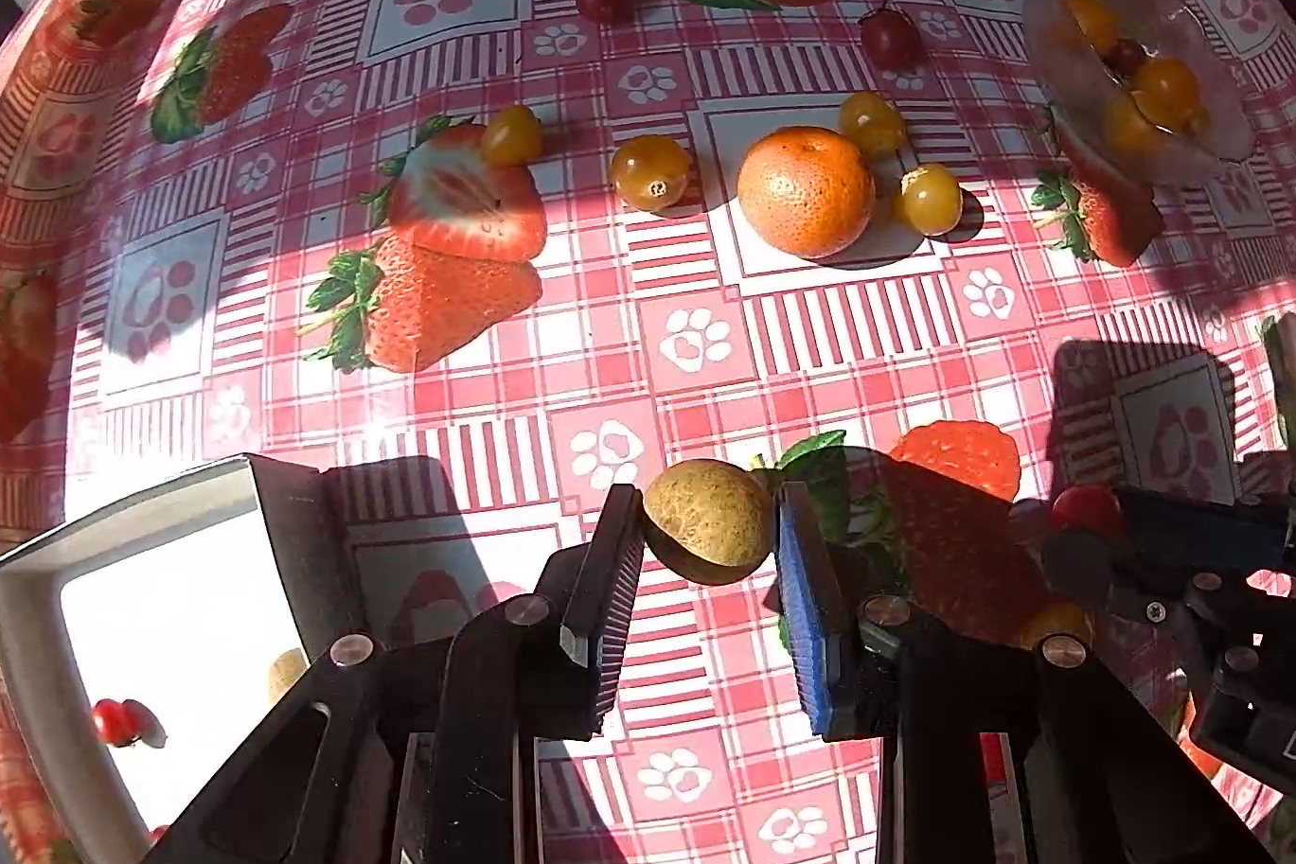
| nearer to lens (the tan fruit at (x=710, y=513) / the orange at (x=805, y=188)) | tan fruit |
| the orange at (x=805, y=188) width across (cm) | 3.7 |
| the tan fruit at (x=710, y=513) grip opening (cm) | 2.4 |
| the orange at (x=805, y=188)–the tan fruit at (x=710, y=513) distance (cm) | 8.6 |
